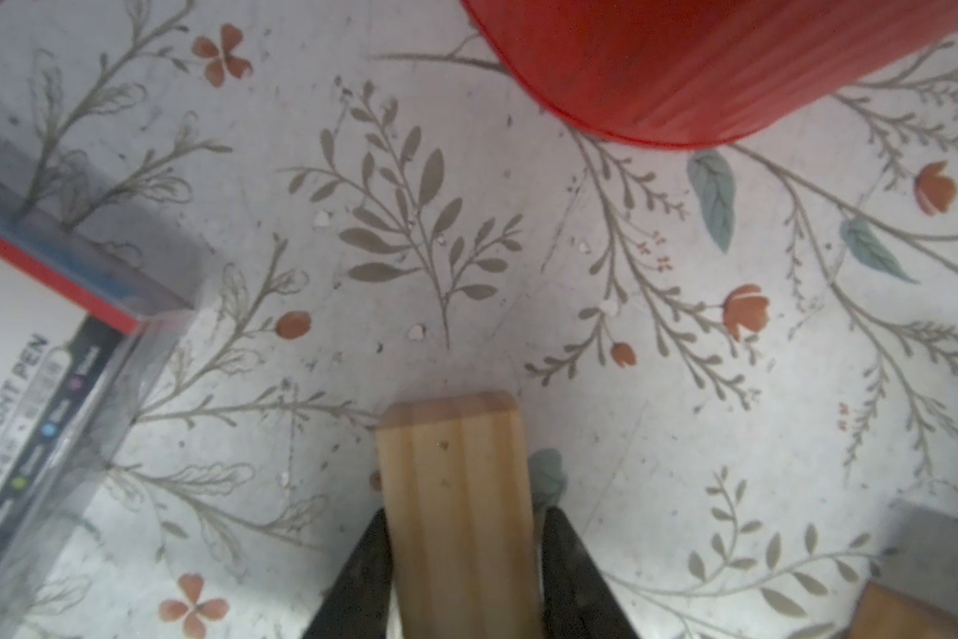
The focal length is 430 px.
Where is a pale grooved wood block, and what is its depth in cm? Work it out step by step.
Pixel: (452, 444)
Edge pixels: (391, 545), (532, 528)
Apparent size = √((532 - 391)² + (545 - 528)²) = 142 px
Actual size ≈ 2.8 cm
Distance from the camera = focal length · actual size / apparent size = 430 · 2.8 / 142 = 8.5 cm
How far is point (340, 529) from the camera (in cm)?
9.8
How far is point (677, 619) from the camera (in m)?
0.10
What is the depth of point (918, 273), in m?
0.10
